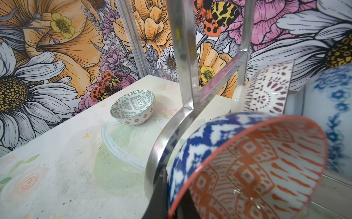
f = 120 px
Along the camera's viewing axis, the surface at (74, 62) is 45.0 cm out.
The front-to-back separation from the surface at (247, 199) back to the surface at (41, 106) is 30.3 cm.
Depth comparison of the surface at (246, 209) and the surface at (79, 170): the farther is the surface at (79, 170).
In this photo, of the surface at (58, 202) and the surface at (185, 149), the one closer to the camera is the surface at (185, 149).
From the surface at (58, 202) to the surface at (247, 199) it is 30.8 cm.
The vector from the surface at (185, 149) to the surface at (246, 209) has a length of 10.2 cm.
